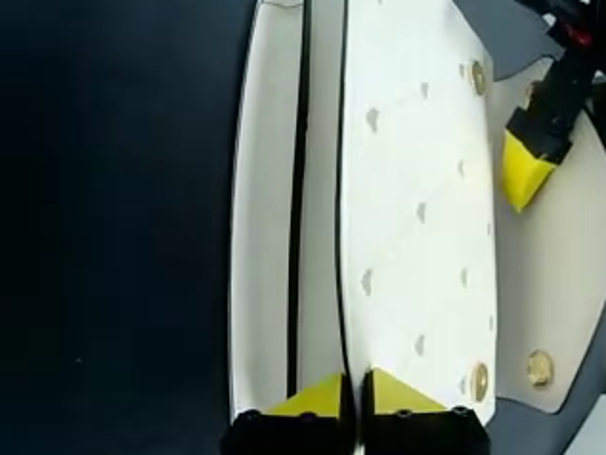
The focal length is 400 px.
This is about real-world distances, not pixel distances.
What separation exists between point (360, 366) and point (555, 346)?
0.125 meters

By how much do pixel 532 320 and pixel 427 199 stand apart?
102mm

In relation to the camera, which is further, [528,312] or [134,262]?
[528,312]

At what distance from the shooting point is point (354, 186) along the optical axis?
107mm

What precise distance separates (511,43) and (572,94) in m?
0.228

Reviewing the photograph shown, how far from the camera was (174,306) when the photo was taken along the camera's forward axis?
0.434 feet

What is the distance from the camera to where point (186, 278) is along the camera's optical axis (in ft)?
0.445

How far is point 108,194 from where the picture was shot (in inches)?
4.74

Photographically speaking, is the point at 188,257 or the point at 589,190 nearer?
the point at 188,257

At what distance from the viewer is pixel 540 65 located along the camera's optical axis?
0.184m

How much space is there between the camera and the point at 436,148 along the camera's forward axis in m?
0.143

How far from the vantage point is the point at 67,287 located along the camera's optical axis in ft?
0.362

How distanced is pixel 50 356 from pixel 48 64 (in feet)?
0.303

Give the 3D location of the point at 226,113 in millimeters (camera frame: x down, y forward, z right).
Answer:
(-43, 149, -30)

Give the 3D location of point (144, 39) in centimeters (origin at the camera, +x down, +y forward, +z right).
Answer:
(-6.7, 12.8, -6.0)

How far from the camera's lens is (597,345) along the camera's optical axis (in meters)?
0.484

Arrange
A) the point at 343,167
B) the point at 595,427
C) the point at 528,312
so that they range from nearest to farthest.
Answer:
the point at 343,167
the point at 528,312
the point at 595,427

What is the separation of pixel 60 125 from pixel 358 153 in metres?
0.095

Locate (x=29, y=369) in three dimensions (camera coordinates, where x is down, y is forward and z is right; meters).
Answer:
(0.043, 0.099, -0.086)

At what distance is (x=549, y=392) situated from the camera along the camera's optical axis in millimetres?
163

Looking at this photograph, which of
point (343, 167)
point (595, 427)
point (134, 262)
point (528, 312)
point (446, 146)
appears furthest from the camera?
point (595, 427)

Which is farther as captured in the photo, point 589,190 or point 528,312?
point 528,312

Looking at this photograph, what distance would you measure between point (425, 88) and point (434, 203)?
0.043m
